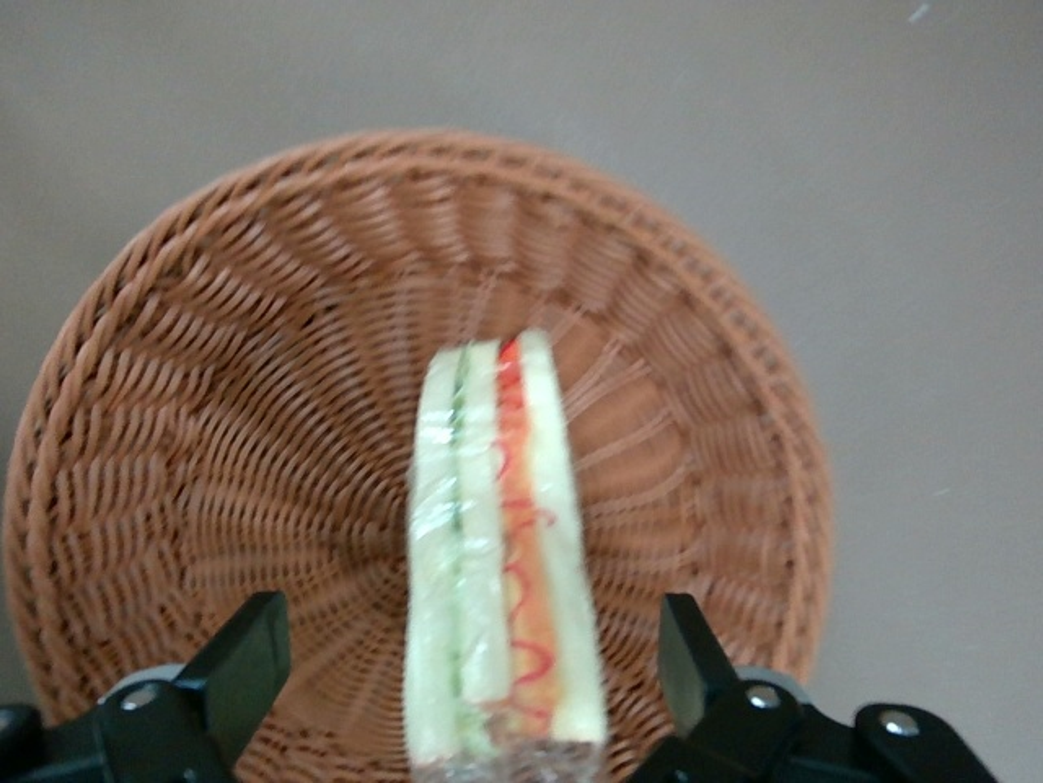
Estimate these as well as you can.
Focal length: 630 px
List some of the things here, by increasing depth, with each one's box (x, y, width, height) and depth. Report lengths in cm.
1. wrapped sandwich: [404, 331, 202, 450]; 15.3 cm
2. brown wicker basket: [5, 132, 826, 649]; 25.9 cm

